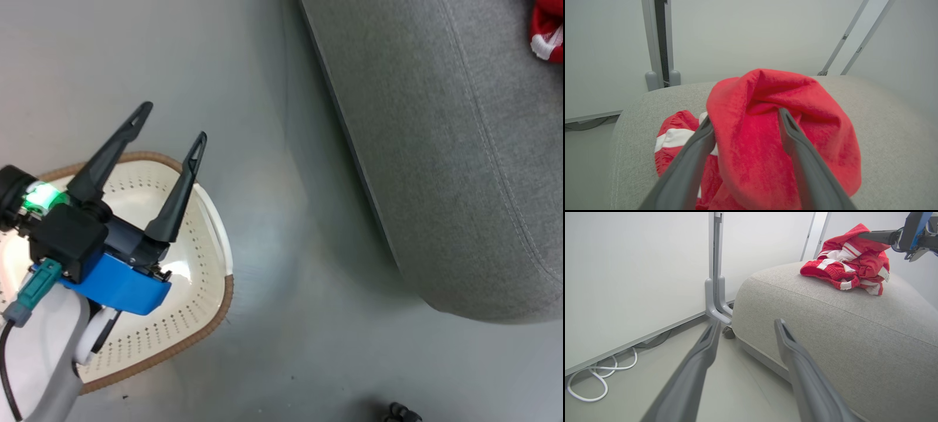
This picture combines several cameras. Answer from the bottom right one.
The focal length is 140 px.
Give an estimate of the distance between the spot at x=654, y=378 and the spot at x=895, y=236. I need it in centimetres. Close to 73.2 cm.
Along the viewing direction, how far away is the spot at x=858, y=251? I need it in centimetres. Roughly 32.7 cm.
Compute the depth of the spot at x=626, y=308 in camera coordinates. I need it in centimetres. Estimated at 43.0 cm.
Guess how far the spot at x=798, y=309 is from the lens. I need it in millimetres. 346 mm, roughly.
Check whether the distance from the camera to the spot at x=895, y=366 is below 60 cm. Yep
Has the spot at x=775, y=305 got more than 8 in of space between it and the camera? Yep
